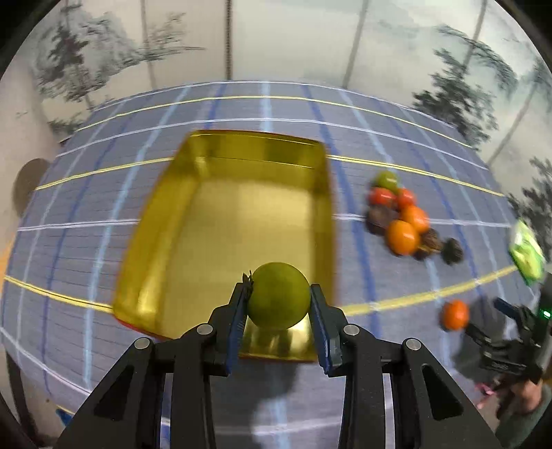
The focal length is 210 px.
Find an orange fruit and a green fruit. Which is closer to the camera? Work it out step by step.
Orange fruit: at (403, 239), depth ≈ 20.7 cm
Green fruit: at (280, 296), depth ≈ 9.7 cm
Compare the depths: 9.7 < 20.7
Closer: green fruit
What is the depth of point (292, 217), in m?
0.239
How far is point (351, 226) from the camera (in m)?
0.240
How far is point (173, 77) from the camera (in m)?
0.725
